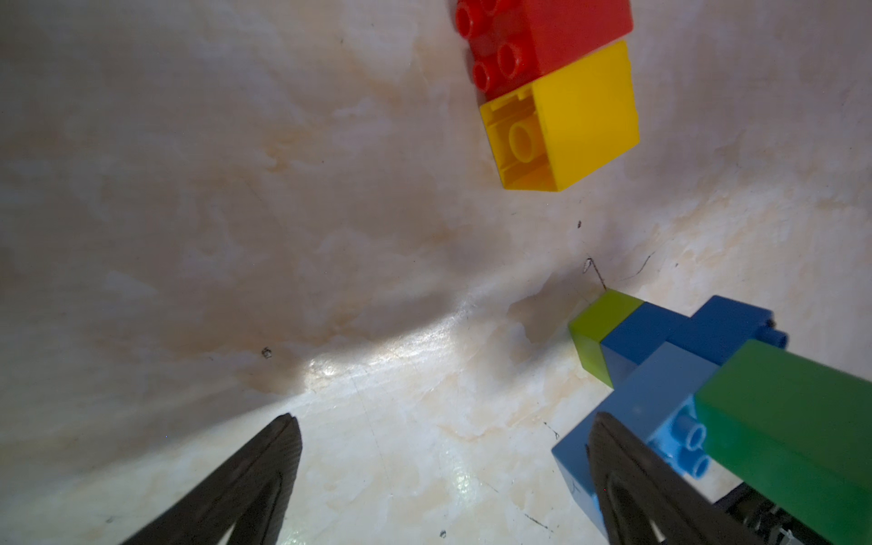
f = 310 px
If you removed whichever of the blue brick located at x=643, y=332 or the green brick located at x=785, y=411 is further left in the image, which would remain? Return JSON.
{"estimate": "the green brick"}
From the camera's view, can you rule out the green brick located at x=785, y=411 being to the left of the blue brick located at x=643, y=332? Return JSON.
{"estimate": "yes"}
